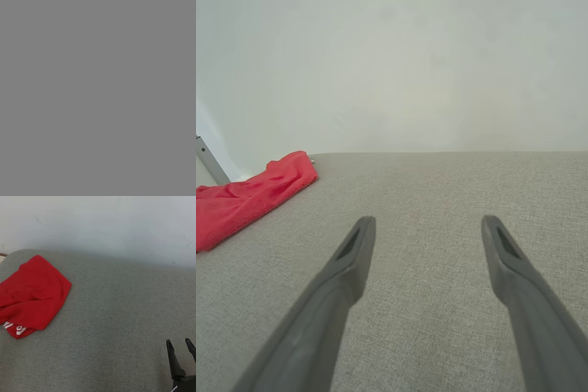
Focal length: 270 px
Q: Of point column 289, row 65 and the garment @ column 225, row 209, which has the smaller depth?
A: garment @ column 225, row 209
Q: Looking at this photo, what's the depth of point column 524, row 103? I need it in cm. Number only.
A: 45.1
Q: Point column 428, row 136 vs point column 390, row 28, which is nearer the lens?
A: point column 390, row 28
Q: What depth does the camera see point column 247, row 32 at? I need it in cm. Number only.
A: 72.2
Q: Which lies at the greater depth: point column 323, row 281 or point column 300, row 213?
A: point column 300, row 213
